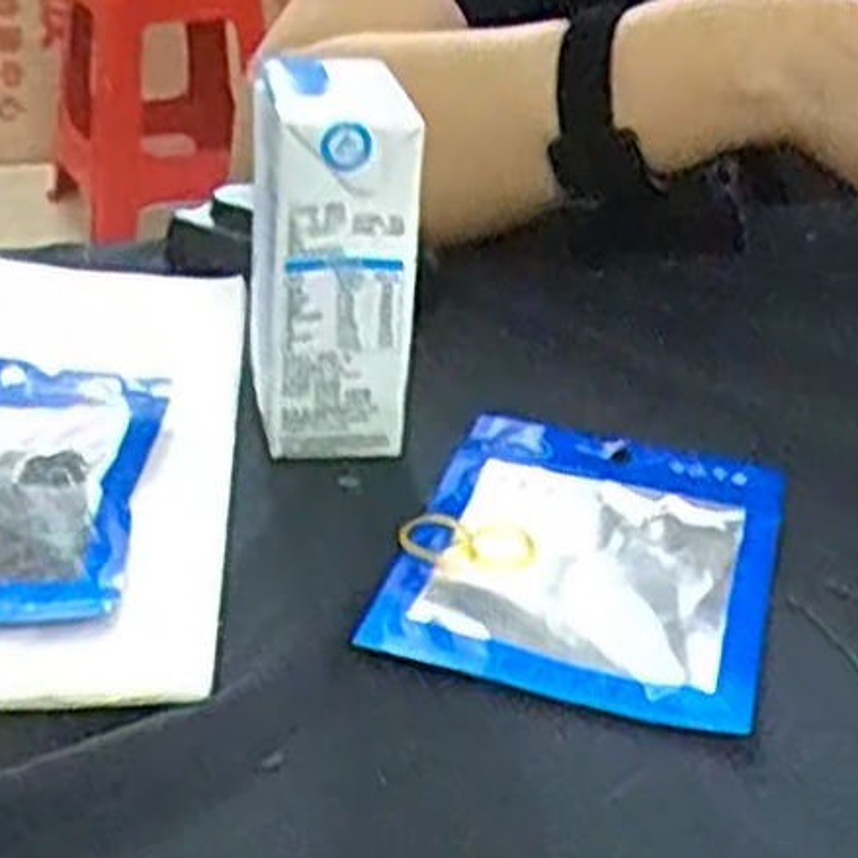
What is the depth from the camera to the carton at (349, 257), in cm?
43.3
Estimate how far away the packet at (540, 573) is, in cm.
40.3
